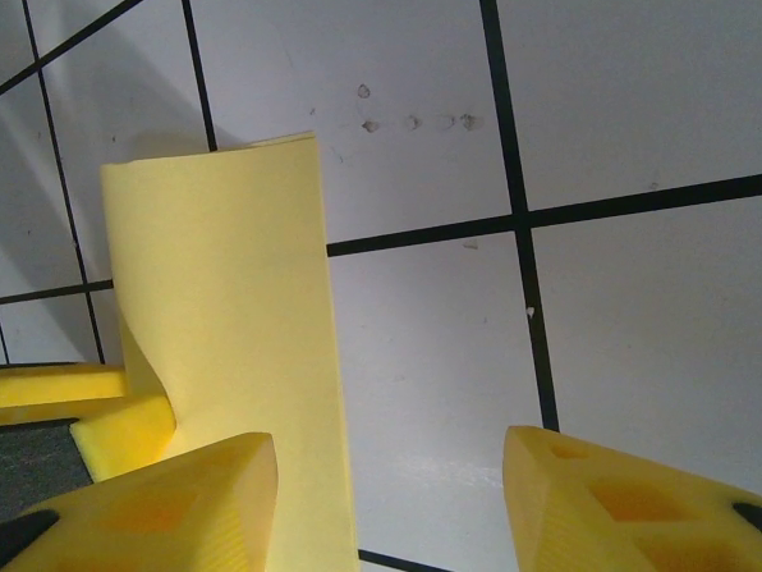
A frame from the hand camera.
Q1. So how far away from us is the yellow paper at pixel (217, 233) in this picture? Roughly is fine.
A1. 176 mm

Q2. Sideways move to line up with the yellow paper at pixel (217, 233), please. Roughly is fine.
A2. left 57 mm

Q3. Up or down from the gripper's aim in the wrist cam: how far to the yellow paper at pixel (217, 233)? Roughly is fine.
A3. up 5 mm

